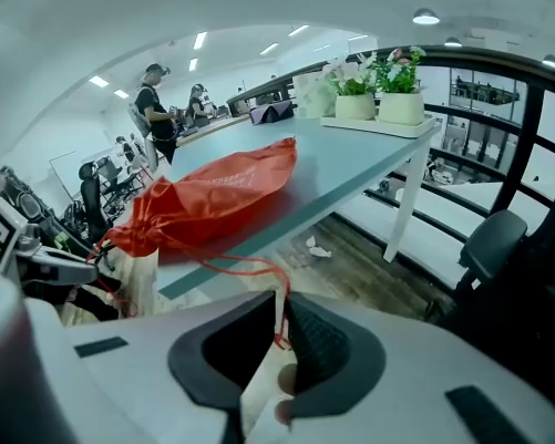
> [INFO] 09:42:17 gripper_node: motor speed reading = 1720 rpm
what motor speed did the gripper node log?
The logged motor speed was 1720 rpm.
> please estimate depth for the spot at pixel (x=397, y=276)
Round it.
~76 cm
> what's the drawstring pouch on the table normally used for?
It's normally used for holding and carrying small items.
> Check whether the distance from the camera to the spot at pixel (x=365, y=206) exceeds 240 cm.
No
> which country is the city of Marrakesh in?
Morocco
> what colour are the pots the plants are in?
The plant pots are a cream or off-white colour.
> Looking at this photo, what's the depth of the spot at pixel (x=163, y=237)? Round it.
~14 cm
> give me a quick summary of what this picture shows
A wrist or gripper camera view of a red drawstring bag on a light blue-grey table with potted flowers behind it, in an office-like space with people in the background.
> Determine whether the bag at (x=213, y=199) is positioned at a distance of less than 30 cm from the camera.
Yes
